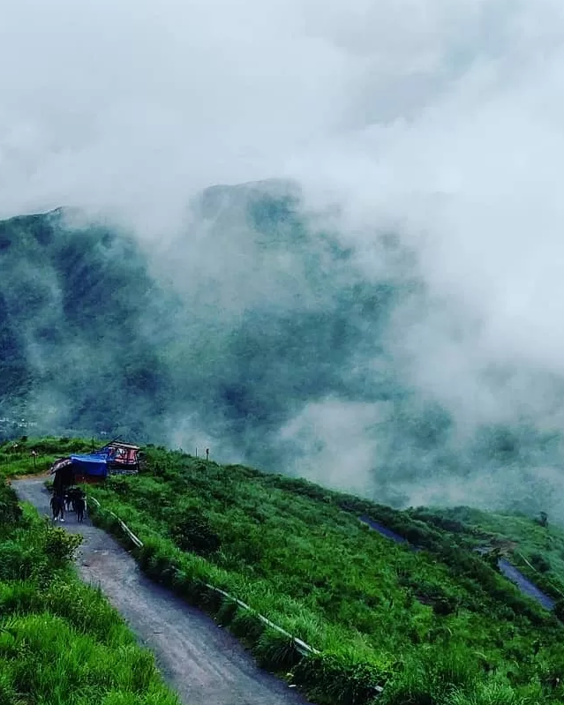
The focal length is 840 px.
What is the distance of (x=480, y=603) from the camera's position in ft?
109

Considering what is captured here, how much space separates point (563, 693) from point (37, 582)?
12599 millimetres

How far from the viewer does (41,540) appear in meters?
21.1

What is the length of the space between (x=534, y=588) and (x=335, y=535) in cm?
2948

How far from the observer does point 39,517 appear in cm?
2722

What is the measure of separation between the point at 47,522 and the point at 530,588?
45278 millimetres

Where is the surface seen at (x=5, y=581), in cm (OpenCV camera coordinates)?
(-573, 476, 1668)

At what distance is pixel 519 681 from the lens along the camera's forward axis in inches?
797

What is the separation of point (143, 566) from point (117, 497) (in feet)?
35.8

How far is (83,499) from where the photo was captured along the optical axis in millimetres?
30787

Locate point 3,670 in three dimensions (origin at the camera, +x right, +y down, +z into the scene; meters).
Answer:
(-3.98, 4.55, 11.35)

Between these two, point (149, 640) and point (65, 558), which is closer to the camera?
point (149, 640)

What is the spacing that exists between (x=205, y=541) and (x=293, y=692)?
12054 mm

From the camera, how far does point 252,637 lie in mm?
17574

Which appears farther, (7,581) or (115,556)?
(115,556)

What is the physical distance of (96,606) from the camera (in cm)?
1618

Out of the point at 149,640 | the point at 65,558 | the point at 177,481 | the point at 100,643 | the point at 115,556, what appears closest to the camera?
the point at 100,643

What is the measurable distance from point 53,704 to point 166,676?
16.0 feet

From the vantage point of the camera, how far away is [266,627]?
17280mm

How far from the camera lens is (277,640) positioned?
16.4 metres

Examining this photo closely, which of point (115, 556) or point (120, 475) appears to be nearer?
point (115, 556)

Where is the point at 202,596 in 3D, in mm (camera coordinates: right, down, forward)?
(-2012, 6218, 20675)

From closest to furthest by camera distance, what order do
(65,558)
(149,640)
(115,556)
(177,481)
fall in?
(149,640) → (65,558) → (115,556) → (177,481)
